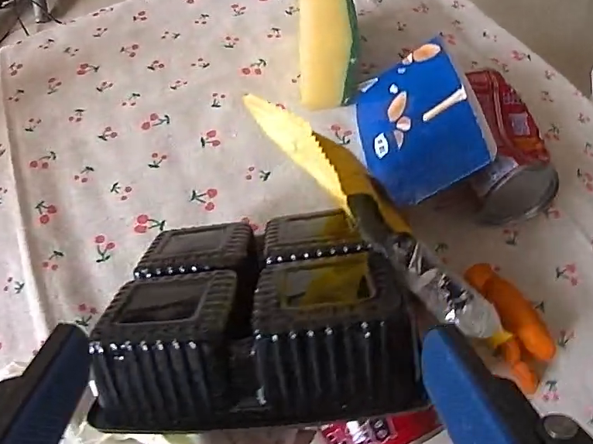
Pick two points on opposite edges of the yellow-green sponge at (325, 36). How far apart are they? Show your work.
Actual span ~ 3.4 cm
Endpoints: (299, 36), (358, 36)
Span in the image = 358 - 299 = 59 px
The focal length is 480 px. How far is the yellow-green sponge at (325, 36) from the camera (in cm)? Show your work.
Distance = focal length * actual span / span in the image = 480 * 3.4 / 59 = 27.7 cm
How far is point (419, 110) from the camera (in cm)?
24.6
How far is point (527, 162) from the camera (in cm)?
21.6
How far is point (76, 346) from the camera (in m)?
0.102
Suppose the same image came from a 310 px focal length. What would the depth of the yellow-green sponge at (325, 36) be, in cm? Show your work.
Distance = focal length * actual span / span in the image = 310 * 3.4 / 59 = 17.9 cm
